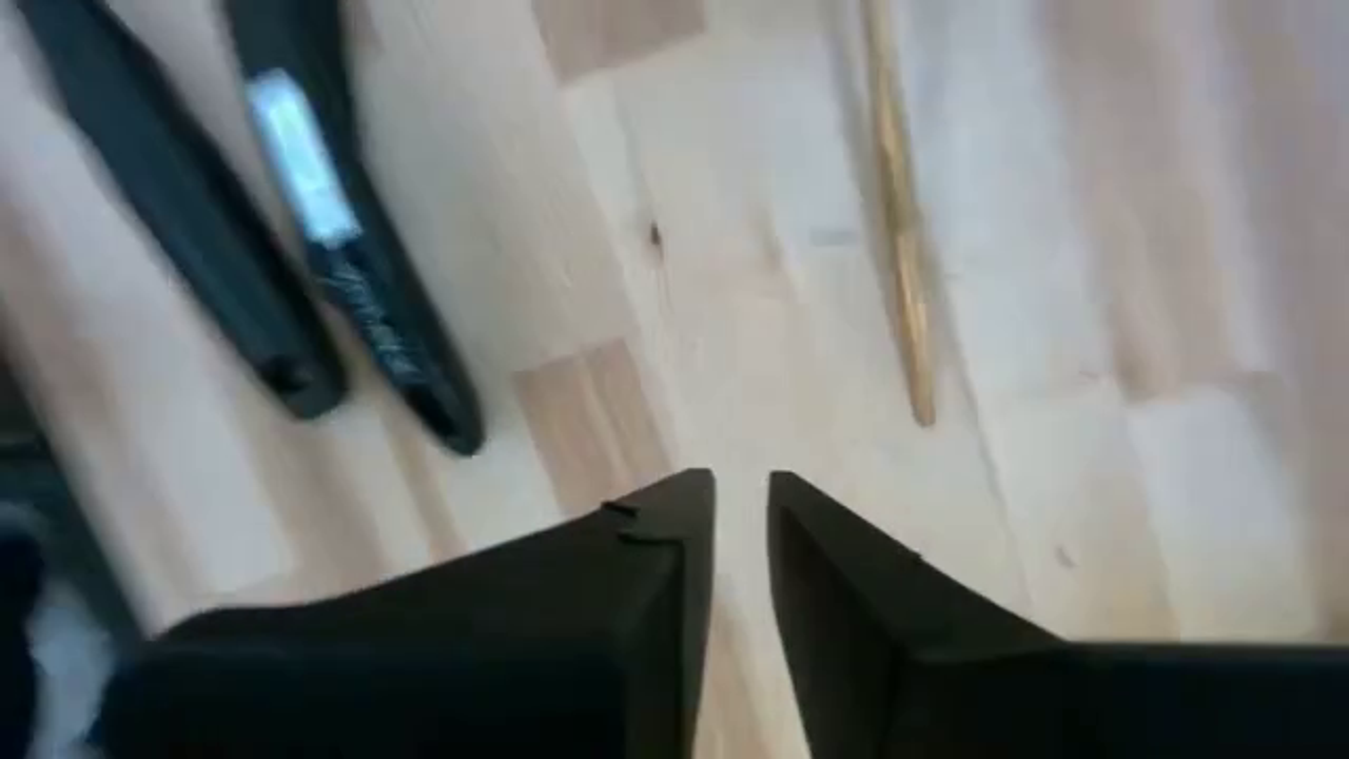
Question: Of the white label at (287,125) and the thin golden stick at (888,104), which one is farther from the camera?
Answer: thin golden stick

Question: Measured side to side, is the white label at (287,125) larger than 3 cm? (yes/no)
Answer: No.

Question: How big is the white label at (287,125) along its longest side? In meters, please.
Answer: 0.043

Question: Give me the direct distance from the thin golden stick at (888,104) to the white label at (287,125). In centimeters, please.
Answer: 15.6

